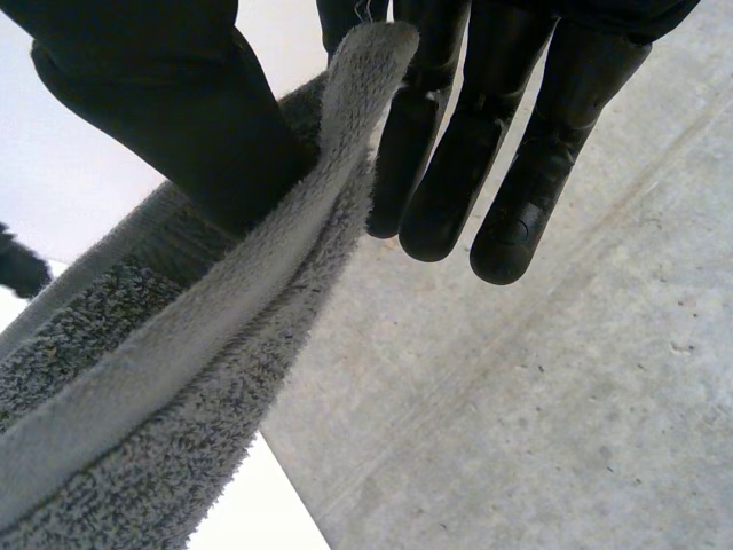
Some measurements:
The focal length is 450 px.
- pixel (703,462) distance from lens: 53.4 cm
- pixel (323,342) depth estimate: 81.8 cm
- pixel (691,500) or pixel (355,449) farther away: pixel (355,449)
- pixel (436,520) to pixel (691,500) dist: 31.8 cm
